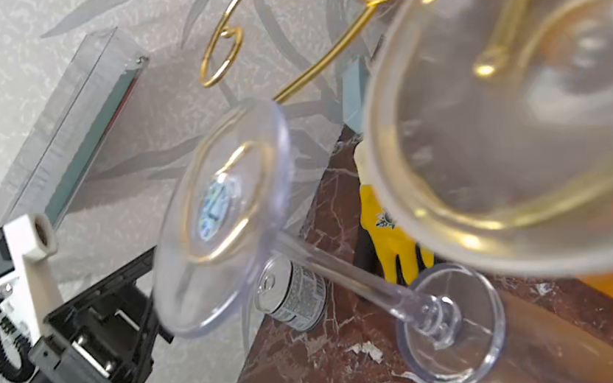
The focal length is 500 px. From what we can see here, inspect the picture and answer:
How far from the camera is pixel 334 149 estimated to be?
0.780 m

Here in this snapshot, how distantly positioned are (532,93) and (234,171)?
89 millimetres

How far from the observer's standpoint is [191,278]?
148 millimetres

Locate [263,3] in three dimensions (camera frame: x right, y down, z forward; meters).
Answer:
(-0.074, -0.281, 0.770)

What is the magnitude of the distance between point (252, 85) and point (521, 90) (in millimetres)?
721

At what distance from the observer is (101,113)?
60.6 cm

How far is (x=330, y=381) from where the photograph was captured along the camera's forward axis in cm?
59.1

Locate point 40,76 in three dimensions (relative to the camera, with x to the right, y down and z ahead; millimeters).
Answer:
(-362, -145, 611)

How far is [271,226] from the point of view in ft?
0.412

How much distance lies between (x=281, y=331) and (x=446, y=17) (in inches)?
25.17

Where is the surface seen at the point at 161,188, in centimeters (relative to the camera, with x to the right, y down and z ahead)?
(-22.0, -0.5, 71.5)

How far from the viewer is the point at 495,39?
0.087 meters

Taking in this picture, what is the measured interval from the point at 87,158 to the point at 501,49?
0.558 m

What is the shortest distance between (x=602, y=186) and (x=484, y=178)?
14 mm

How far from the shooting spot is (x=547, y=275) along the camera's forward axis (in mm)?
65

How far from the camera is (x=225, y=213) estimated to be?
14.4 cm

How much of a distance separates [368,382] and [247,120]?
0.453m

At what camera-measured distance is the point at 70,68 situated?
0.626m
